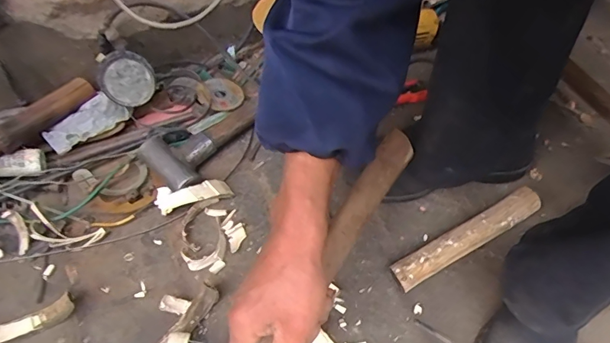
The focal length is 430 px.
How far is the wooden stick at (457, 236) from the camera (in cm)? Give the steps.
Edge pixels: (396, 280), (537, 193)
Physical size ≈ 21.3 cm
Size in the image = √((537 − 396)² + (280 − 193)²) = 166 px
Depth = focal length × physical size / size in the image = 430 × 21.3 / 166 = 55.2 cm
